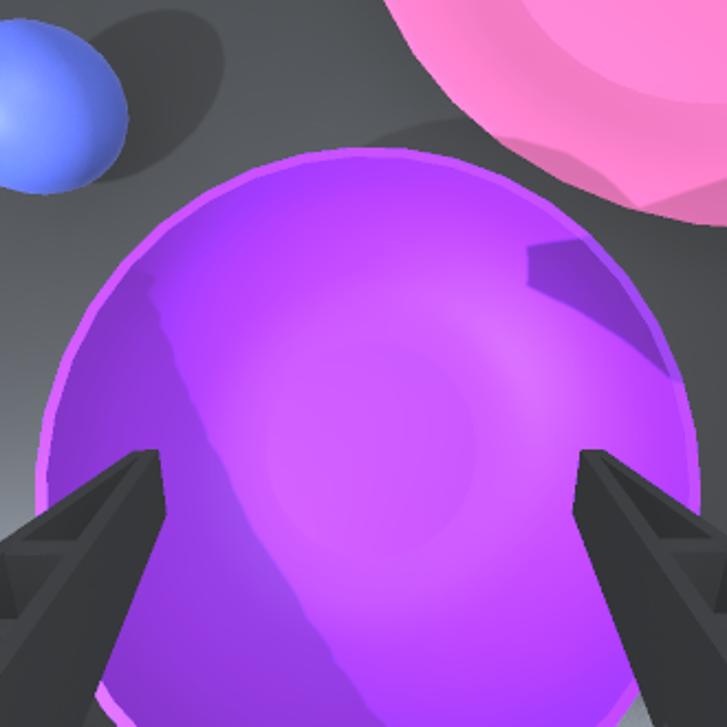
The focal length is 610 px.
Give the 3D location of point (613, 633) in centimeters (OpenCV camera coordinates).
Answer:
(6.7, 7.1, 17.4)

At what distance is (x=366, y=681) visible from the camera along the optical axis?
19.4 cm

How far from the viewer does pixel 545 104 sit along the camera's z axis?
0.211 m

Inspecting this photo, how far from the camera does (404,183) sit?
18.6cm

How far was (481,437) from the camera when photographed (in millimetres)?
211

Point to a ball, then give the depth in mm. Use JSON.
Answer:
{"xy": [31, 106], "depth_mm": 177}

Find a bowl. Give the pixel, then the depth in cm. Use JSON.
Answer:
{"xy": [369, 487], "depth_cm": 21.1}

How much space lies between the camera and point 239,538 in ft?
0.683

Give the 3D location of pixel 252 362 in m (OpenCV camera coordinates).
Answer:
(-0.038, -0.002, 0.214)

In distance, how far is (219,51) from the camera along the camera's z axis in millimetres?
232

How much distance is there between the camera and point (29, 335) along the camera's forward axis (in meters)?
0.224

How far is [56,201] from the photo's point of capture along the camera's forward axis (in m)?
0.228
